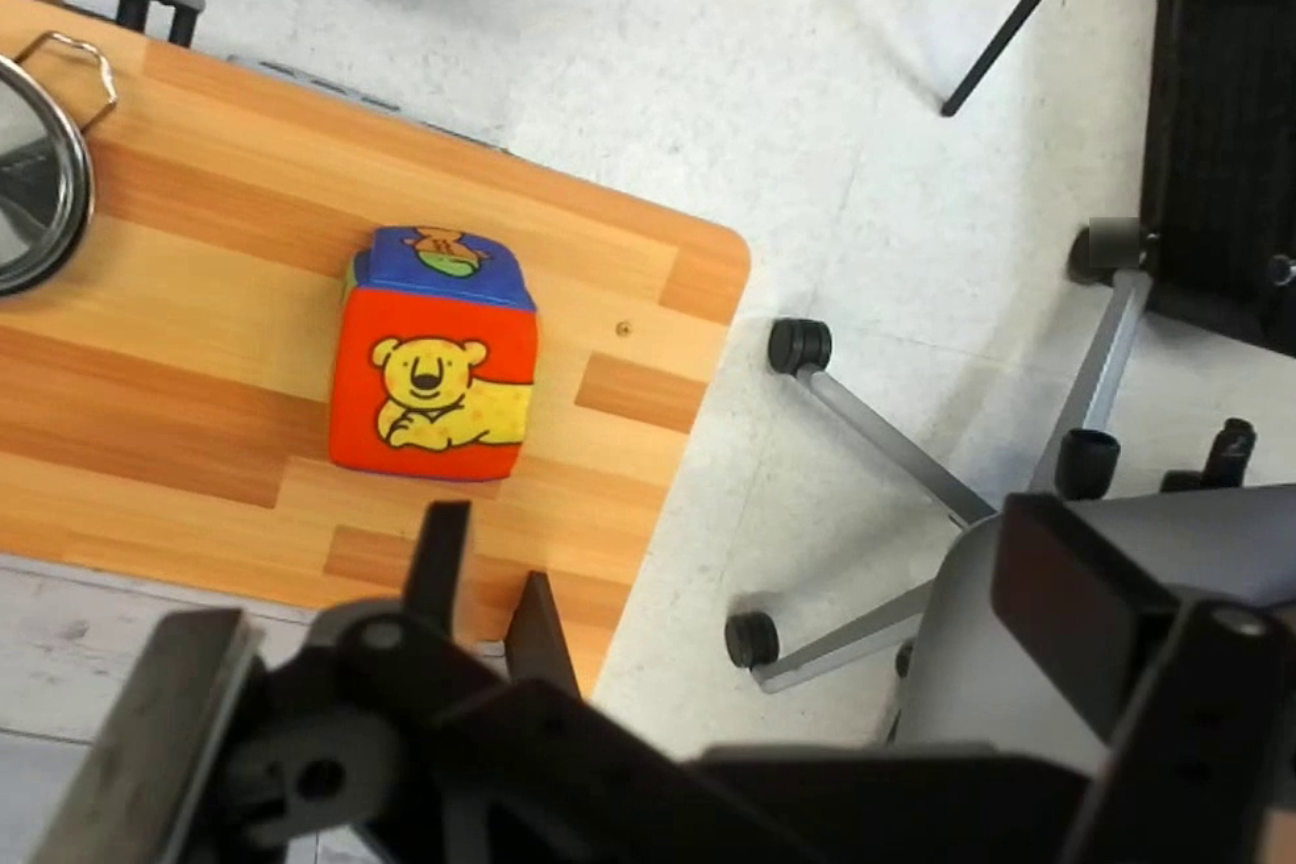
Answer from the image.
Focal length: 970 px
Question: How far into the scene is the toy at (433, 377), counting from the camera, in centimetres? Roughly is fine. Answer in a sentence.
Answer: Measured from the camera, the toy at (433, 377) is 41cm away.

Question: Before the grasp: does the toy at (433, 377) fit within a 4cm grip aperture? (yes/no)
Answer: No.

